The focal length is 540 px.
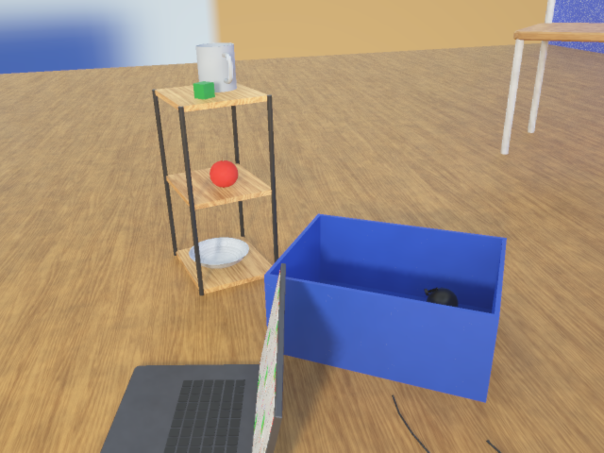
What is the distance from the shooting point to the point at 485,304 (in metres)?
1.17

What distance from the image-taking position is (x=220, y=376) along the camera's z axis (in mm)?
965

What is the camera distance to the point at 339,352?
987 millimetres

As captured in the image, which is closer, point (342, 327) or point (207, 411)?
point (207, 411)

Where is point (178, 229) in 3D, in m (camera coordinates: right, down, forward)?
(-0.366, 0.010, 1.577)

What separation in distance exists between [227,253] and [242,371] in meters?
0.47

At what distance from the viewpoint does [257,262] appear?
1.36 meters

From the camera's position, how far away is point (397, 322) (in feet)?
3.01

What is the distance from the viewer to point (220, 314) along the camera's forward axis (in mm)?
1166

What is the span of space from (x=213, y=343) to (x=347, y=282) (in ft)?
1.19

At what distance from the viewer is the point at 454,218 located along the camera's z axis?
1.61 m

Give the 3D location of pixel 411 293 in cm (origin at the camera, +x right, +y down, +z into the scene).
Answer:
(24.4, 15.2, 122.2)

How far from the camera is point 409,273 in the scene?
120.3 cm

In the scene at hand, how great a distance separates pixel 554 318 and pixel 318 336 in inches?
20.22

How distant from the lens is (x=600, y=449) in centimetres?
82.7

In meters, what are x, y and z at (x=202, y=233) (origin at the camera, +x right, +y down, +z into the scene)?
(-0.290, 0.021, 1.550)

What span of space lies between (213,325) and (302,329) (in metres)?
0.23

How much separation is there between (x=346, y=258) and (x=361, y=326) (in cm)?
31.5

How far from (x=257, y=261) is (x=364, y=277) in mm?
283

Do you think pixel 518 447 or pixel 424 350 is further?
pixel 424 350
